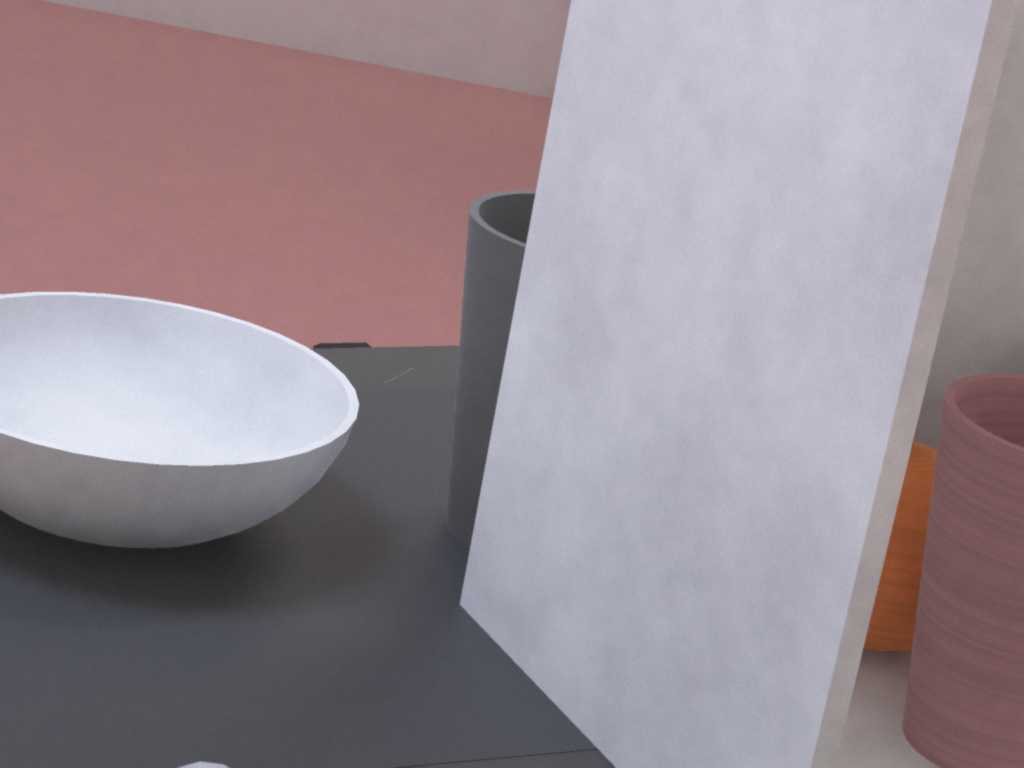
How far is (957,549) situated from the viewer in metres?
0.793

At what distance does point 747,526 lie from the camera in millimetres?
735

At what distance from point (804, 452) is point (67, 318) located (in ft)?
1.080

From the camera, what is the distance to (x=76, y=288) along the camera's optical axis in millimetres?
3108

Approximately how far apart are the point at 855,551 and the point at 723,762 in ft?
0.279

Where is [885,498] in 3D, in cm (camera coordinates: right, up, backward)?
(9.1, -2.8, -68.6)

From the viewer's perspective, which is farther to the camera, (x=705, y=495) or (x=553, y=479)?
(x=553, y=479)

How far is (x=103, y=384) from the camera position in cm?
95.1

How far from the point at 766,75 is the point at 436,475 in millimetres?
291

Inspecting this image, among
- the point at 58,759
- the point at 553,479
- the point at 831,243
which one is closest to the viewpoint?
the point at 831,243

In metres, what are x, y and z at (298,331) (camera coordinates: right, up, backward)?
(-0.236, 0.058, -3.103)

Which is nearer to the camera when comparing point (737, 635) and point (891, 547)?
point (737, 635)

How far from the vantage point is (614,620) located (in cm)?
79.6

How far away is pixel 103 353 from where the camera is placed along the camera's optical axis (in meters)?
0.954

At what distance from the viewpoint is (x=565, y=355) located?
0.820 meters

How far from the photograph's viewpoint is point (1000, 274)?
3.042 ft

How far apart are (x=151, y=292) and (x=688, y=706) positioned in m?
2.427

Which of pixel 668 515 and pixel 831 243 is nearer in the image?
pixel 831 243

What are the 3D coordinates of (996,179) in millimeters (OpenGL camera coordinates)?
(157, 66, -911)

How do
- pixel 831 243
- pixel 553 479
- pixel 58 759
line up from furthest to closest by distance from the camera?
pixel 553 479, pixel 58 759, pixel 831 243

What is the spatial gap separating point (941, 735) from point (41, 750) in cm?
25.7

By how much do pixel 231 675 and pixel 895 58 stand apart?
0.890 ft

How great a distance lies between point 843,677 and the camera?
70.3cm
